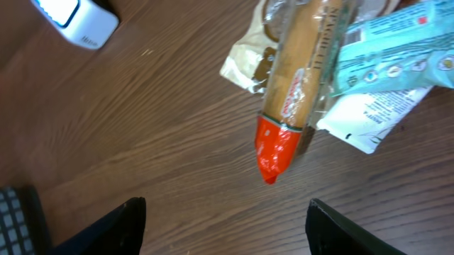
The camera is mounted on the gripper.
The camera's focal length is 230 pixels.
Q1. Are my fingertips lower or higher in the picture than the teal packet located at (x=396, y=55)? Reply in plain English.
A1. In the picture, the fingertips appear lower than the teal packet located at (x=396, y=55).

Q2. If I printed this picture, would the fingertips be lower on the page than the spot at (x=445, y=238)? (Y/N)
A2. N.

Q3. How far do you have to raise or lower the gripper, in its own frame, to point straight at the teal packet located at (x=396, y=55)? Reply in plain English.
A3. For the arm to point straight at the teal packet located at (x=396, y=55), its up/down shift in the gripper frame is 1.7 in up.

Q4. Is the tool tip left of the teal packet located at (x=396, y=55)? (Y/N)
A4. Y

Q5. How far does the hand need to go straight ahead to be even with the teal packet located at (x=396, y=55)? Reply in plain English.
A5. The axial distance from the jaws to the teal packet located at (x=396, y=55) is 5.7 in.

